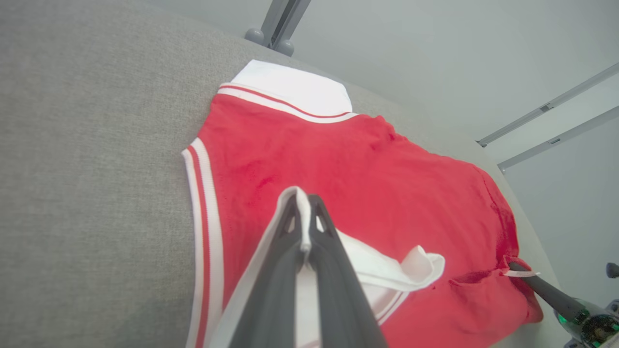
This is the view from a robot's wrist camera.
Which sits further from the lens, the surface at column 521, row 335 or the surface at column 504, row 326?

surface at column 521, row 335

From this vantage point, how far off is the surface at column 208, row 104? (in centimeters) A rough figure will do. Number only.

19

Camera distance of the surface at column 94, row 33? (in centimeters) A rough figure will do. Number only.

17

distance camera the surface at column 449, row 188
(in centimeters) A rough figure will do. Number only.

31

